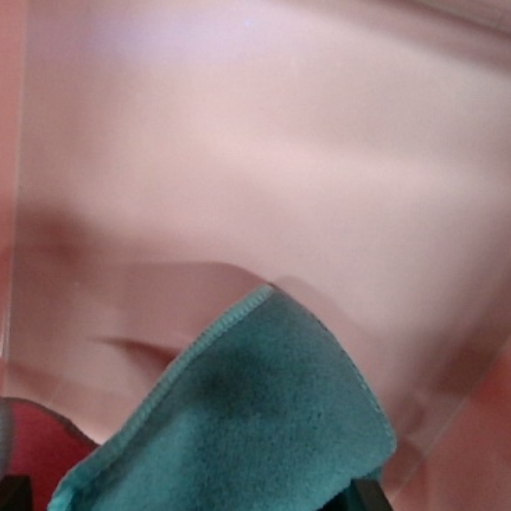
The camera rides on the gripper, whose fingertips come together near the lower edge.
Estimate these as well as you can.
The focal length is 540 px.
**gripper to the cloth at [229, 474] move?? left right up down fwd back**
0.010 m right, then 0.009 m up, then 0.008 m back.

